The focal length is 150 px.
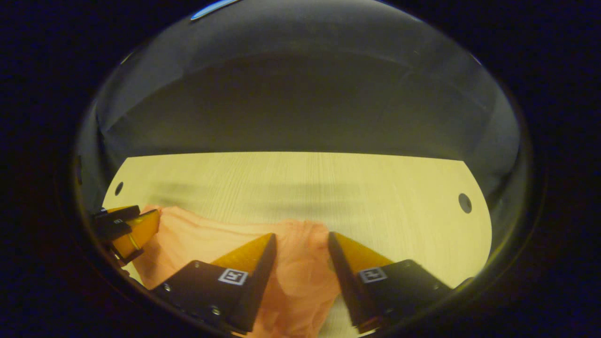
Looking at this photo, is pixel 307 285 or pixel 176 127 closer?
pixel 307 285

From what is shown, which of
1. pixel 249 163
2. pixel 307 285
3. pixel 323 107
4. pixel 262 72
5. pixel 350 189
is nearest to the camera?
pixel 307 285

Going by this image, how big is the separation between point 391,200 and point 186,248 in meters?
0.344

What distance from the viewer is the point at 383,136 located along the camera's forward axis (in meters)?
0.251

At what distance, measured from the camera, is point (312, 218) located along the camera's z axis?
0.206 meters

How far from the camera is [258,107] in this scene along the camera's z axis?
20.7 centimetres

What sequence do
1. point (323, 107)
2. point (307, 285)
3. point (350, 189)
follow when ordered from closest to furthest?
point (307, 285) → point (323, 107) → point (350, 189)

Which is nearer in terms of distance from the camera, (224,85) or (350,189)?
(224,85)

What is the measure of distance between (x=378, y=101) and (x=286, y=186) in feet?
0.720

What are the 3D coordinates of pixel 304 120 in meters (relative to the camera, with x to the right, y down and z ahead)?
(0.004, -0.095, 0.231)

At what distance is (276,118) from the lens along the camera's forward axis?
0.742 ft

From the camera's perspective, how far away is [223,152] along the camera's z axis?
1.001ft

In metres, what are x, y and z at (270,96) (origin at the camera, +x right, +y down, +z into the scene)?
(-0.045, -0.128, 0.192)

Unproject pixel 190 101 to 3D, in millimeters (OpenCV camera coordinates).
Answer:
(-194, -142, 180)

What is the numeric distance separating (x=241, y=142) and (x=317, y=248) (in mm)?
249

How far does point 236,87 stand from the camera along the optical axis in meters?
0.175

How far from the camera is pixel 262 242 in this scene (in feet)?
0.389

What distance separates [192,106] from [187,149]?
5.74 inches

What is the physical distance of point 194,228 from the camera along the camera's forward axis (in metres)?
0.172

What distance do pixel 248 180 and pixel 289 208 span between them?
0.096 m

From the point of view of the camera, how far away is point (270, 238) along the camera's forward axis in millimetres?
130

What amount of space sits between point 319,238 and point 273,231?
6.1 cm

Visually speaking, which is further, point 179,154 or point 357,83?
point 179,154
